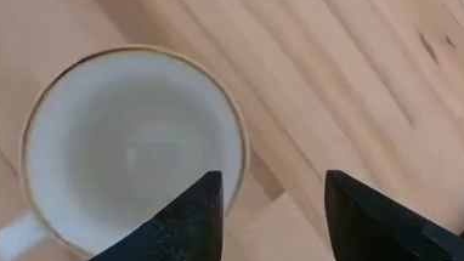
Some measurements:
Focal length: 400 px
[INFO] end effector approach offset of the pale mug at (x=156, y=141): 6.1 in
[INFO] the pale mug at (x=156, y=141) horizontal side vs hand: left
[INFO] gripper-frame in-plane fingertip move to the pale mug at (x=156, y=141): 2.9 in left, 2.3 in down
